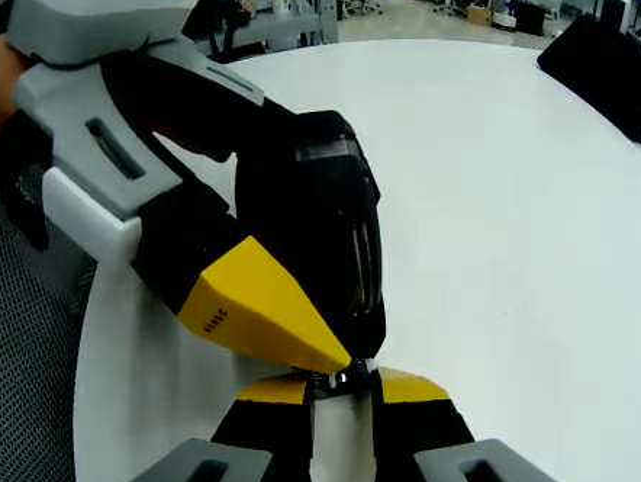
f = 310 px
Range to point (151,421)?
11.2 cm

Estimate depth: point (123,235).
6.8 cm

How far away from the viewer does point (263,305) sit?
7.5 cm

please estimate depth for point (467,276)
14.5 cm

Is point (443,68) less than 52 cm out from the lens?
yes

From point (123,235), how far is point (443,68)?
38.2 cm

